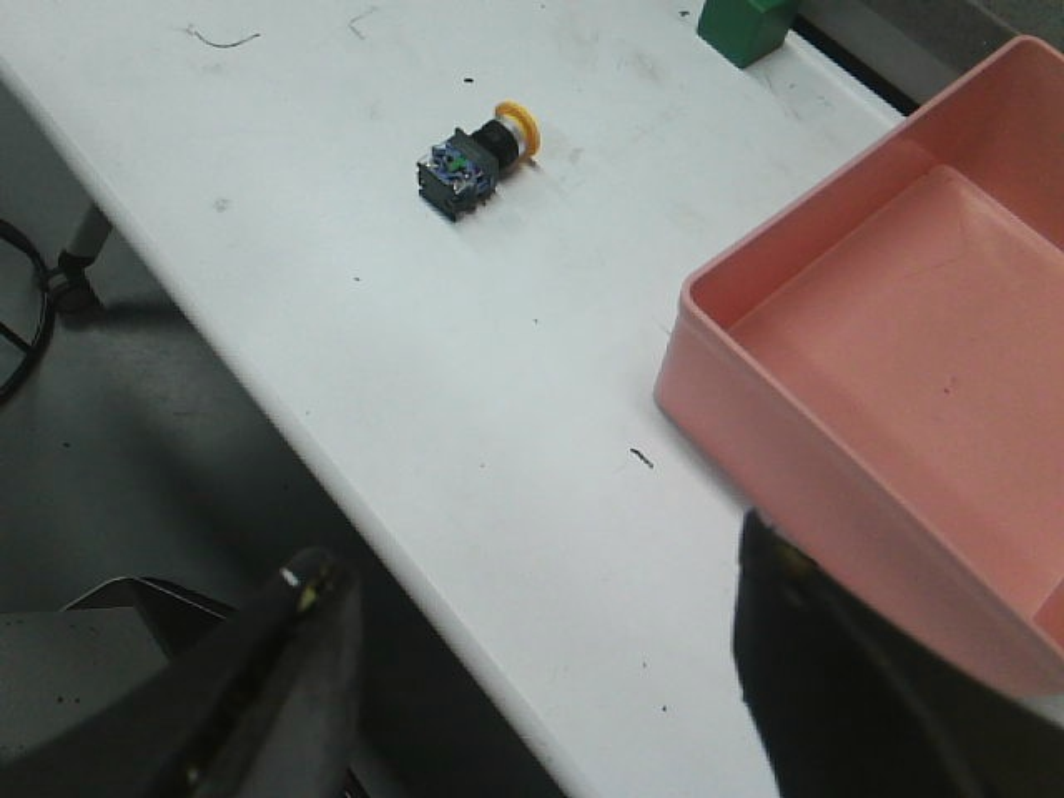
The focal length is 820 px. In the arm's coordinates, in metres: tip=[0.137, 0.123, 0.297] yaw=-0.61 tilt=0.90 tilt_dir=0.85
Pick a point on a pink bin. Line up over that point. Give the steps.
Pink bin: at (866, 356)
Spot straight below the gripper: (462, 780)
Offset right in the image ≈ 0.228 m
Offset up in the image ≈ 0.223 m
Image right, in the arm's axes = (cos(yaw), sin(yaw)) = (cos(-0.61), sin(-0.61)) = (0.820, -0.573)
Image up, in the arm's axes = (-sin(yaw), cos(yaw)) = (0.573, 0.820)
Move = offset right * image right + offset up * image up = 0.228 * (0.820, -0.573) + 0.223 * (0.573, 0.820) = (0.315, 0.052) m
New position = tip + move = (0.137, 0.123) + (0.315, 0.052) = (0.452, 0.175) m
Distance to move = sqrt(0.315^2 + 0.052^2) = 0.319 m
Already lined up (within 0.02 m)? 0.319 >= 0.02, so no
